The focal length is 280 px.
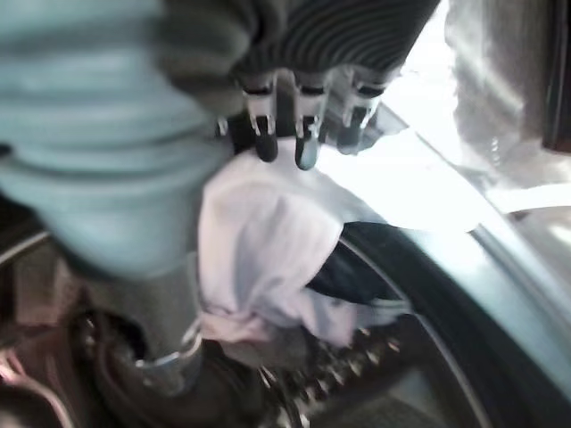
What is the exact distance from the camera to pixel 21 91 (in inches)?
1.73

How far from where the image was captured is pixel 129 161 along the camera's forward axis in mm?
56

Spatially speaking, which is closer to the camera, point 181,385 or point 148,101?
point 148,101

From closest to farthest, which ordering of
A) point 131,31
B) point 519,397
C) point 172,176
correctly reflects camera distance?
1. point 131,31
2. point 172,176
3. point 519,397

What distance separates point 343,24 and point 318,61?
0.42 inches

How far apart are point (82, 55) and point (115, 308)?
69mm

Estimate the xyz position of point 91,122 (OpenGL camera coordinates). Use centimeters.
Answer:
(-3.1, 1.8, -4.9)

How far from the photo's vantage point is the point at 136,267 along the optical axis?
78 millimetres

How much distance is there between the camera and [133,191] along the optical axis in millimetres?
60

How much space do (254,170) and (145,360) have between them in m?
0.13

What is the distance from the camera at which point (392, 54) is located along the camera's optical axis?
0.242 feet

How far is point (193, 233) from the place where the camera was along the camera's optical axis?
0.287ft

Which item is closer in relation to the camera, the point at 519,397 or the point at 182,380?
the point at 182,380

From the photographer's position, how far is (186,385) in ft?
0.38

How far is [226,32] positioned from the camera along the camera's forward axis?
5.0cm

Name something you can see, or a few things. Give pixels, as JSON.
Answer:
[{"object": "white cloth", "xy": [268, 258]}]

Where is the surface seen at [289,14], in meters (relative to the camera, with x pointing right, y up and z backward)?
(0.004, 0.043, -0.057)
